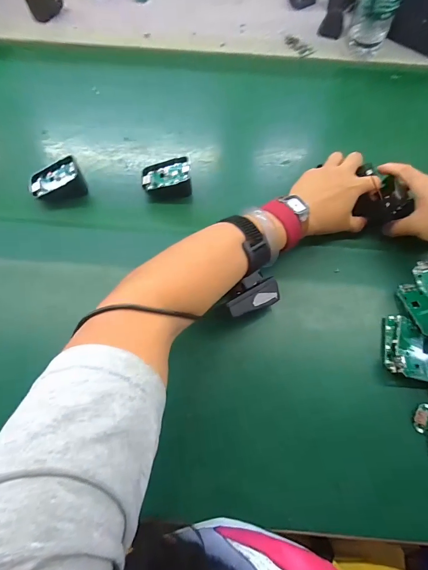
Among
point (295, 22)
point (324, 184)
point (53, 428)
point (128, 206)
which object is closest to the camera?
point (53, 428)

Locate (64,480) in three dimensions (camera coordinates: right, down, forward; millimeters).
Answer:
(-65, 85, 137)

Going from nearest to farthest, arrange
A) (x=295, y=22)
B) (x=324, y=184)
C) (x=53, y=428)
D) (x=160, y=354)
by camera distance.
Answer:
(x=53, y=428)
(x=160, y=354)
(x=324, y=184)
(x=295, y=22)

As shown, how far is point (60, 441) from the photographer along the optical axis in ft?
0.477

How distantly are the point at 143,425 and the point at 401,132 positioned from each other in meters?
1.081

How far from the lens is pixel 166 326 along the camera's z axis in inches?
9.31

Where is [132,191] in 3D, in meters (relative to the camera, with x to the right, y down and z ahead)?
(-0.117, -0.135, 0.435)

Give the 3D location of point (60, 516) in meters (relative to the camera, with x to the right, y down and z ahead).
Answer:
(-0.063, 0.095, 0.129)

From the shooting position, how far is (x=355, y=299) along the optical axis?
1.208 feet

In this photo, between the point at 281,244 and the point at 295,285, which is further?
the point at 295,285

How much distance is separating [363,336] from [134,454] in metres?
0.288

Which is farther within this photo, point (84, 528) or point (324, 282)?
point (324, 282)

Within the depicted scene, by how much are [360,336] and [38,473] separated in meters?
0.333

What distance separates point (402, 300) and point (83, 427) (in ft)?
1.160

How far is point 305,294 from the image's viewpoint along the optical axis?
37.9cm

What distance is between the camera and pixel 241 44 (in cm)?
57.8

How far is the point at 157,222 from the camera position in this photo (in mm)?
439

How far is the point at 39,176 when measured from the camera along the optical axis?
40.7 centimetres

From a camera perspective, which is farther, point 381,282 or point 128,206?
point 128,206

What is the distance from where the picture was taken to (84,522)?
0.437 feet

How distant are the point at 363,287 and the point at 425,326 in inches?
2.90

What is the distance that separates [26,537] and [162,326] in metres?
0.137

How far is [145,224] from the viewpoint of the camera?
0.436m
